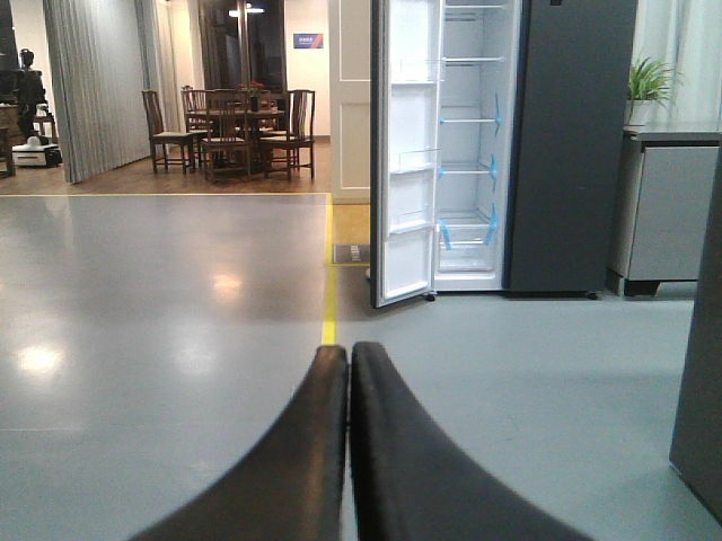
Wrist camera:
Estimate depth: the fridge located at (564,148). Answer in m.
2.512 m
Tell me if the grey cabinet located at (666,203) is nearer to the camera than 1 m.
No
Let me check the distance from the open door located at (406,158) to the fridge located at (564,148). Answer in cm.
73.0 cm
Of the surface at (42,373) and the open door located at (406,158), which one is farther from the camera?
The open door located at (406,158)
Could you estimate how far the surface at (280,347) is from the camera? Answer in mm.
2229 mm
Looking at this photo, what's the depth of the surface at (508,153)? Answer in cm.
257.8 cm
